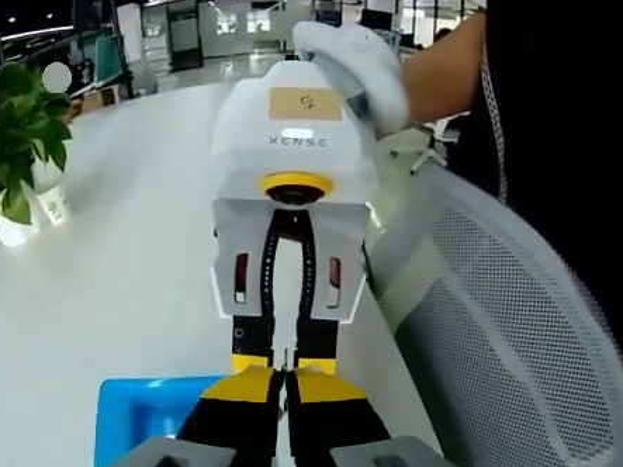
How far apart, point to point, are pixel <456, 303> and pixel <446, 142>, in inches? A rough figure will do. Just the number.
84
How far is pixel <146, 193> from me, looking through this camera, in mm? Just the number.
515
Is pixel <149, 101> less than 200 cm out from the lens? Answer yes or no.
yes
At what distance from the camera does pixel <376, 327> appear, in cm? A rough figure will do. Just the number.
31
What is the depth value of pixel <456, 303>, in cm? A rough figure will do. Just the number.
29
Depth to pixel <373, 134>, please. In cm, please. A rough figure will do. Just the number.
12
